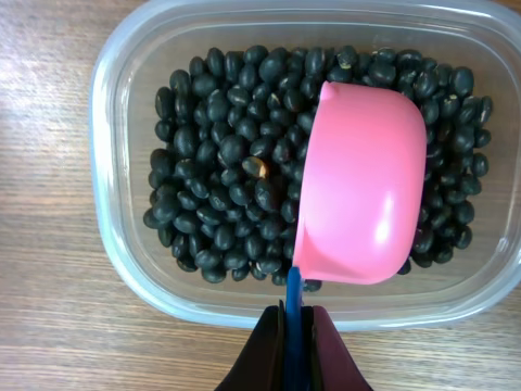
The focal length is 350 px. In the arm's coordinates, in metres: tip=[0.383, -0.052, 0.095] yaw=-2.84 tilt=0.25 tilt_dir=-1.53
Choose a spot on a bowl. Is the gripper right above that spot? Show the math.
Bowl: pixel (471, 34)
Spot straight below the gripper: (288, 260)
Gap right in the image ≈ 0.062 m
Gap up in the image ≈ 0.084 m
Image right, in the arm's axes = (cos(yaw), sin(yaw)) = (cos(-2.84), sin(-2.84)) = (-0.955, -0.297)
Image up, in the arm's axes = (-sin(yaw), cos(yaw)) = (0.297, -0.955)
Move = gap right · image right + gap up · image up = 0.062 · (-0.955, -0.297) + 0.084 · (0.297, -0.955) = (-0.034, -0.099) m
Goal = tip + move = (0.383, -0.052) + (-0.034, -0.099) = (0.349, -0.151) m
Length of the move = √((-0.034)² + (-0.099)²) = 0.105 m
Lined up (within 0.02 m)? 0.105 ≥ 0.02, so no
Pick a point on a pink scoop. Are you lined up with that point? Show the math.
Pink scoop: pixel (339, 197)
Spot straight below the gripper: (288, 260)
Gap right in the image ≈ 0.016 m
Gap up in the image ≈ 0.030 m
Image right, in the arm's axes = (cos(yaw), sin(yaw)) = (cos(-2.84), sin(-2.84)) = (-0.955, -0.297)
Image up, in the arm's axes = (-sin(yaw), cos(yaw)) = (0.297, -0.955)
Move = gap right · image right + gap up · image up = 0.016 · (-0.955, -0.297) + 0.030 · (0.297, -0.955) = (-0.006, -0.033) m
Goal = tip + move = (0.383, -0.052) + (-0.006, -0.033) = (0.377, -0.085) m
Length of the move = √((-0.006)² + (-0.033)²) = 0.034 m
Lined up (within 0.02 m)? 0.034 ≥ 0.02, so no
